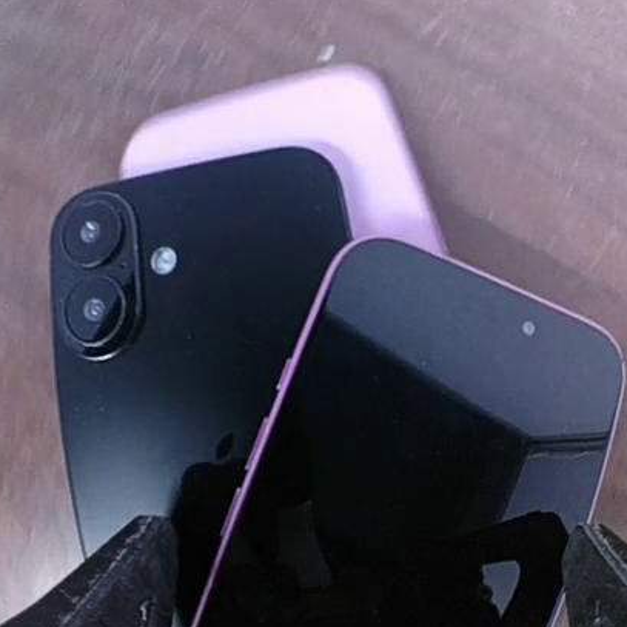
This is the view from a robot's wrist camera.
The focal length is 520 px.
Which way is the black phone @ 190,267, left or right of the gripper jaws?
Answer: From what I can see, left.
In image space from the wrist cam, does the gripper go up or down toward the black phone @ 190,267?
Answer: Up, in its own frame.
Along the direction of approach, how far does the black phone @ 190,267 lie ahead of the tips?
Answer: I'd say 0.037 metres.
